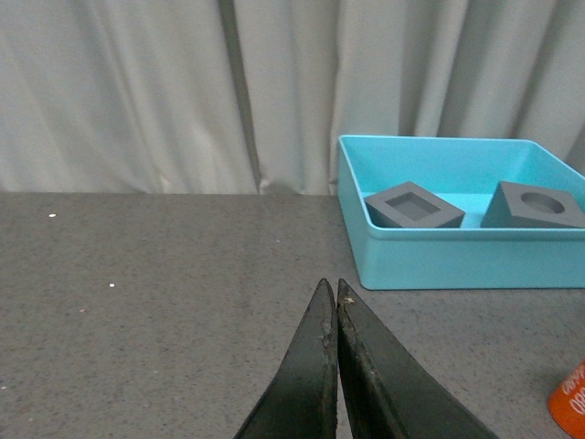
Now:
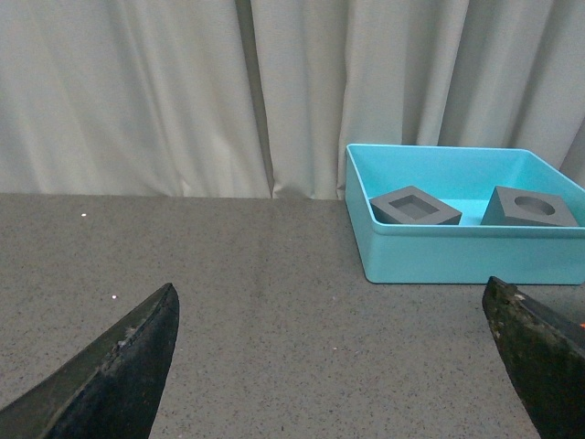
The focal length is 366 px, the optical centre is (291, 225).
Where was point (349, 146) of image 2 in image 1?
[342, 138]
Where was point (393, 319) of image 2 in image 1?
[391, 331]
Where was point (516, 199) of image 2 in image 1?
[523, 196]
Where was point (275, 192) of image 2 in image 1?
[262, 187]
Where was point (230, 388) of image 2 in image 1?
[210, 417]
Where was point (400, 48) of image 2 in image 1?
[398, 29]
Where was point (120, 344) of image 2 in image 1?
on the gripper
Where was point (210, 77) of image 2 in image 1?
[187, 62]
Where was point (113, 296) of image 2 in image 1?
[81, 310]
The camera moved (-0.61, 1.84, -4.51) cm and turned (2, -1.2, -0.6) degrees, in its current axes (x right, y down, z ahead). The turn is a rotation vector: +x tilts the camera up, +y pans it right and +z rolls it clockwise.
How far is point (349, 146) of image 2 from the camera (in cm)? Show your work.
Same point in image 1: (342, 138)
Lens distortion: small
Corrected for the turn = (342, 138) rotated by (-2, 1.2, 0.6) degrees = (350, 152)
Shift in y = 152 - 146 = 6 px, too small to triangulate
Depth by eye: about 60.4 cm
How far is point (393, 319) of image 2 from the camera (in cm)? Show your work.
Same point in image 1: (391, 331)
Lens distortion: small
Corrected for the turn = (391, 331) rotated by (-2, 1.2, 0.6) degrees = (399, 347)
Shift in y = 347 - 319 = 28 px
Pixels from centre = 347 - 225 = 122 px
Depth = (focal length * move down - pixels from centre * move ahead) / shift = (366 * 1.84 - 122 * (-4.51)) / 28 = (673.44 - (-550.22)) / 28 = 1223.66 / 28 = 43.7 cm
